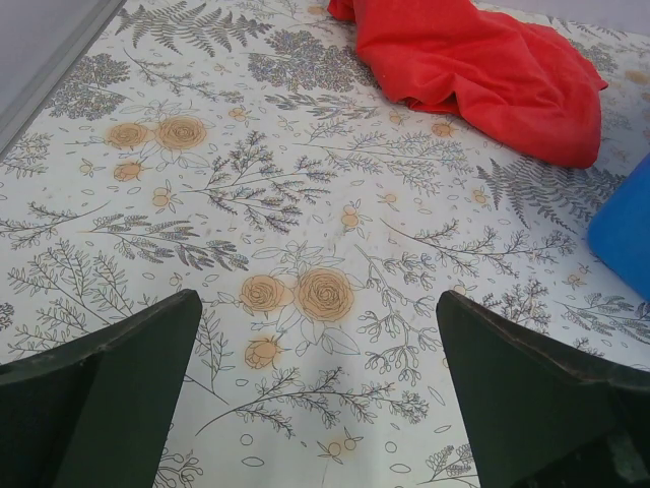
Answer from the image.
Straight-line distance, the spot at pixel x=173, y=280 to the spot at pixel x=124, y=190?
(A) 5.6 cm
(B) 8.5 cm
(B) 8.5 cm
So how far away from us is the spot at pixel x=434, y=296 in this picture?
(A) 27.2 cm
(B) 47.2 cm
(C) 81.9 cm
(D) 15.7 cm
(A) 27.2 cm
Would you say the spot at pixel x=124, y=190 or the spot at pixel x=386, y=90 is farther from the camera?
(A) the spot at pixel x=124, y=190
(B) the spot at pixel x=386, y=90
(B) the spot at pixel x=386, y=90
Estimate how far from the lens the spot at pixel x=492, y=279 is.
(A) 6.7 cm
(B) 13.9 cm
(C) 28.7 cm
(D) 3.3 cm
(C) 28.7 cm
